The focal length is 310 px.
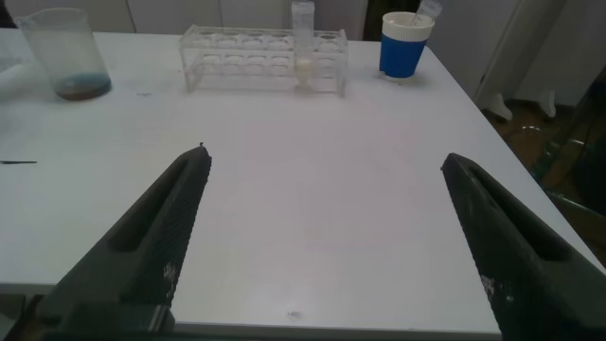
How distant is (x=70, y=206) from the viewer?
291mm

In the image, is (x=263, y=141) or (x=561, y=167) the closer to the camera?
(x=263, y=141)

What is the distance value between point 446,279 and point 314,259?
4.15 inches

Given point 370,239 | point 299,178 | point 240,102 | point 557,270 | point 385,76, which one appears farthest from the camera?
point 385,76

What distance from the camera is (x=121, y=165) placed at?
1.103 feet

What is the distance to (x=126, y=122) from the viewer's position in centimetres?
39.9

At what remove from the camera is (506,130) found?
1581 millimetres

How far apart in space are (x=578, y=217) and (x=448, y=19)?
97.9cm

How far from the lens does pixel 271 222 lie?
0.926ft

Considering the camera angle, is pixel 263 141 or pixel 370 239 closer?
pixel 370 239

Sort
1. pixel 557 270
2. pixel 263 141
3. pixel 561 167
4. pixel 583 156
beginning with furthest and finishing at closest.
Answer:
pixel 561 167, pixel 583 156, pixel 263 141, pixel 557 270

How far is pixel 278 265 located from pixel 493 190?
0.606 ft

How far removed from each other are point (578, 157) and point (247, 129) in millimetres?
1598

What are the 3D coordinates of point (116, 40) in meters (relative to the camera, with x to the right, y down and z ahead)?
(-0.368, -0.267, 0.609)

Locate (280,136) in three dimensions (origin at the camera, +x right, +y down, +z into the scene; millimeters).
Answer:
(-25, -46, 383)

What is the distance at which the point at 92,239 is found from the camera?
0.263 meters

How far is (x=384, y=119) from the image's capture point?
0.420 m

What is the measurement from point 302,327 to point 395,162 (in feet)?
0.698

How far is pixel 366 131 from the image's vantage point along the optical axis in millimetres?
397

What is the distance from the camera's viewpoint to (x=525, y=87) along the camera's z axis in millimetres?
1713

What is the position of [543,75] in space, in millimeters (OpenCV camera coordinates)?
(1324, -537, 1658)

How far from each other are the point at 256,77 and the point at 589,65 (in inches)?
77.12

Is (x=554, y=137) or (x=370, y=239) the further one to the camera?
(x=554, y=137)
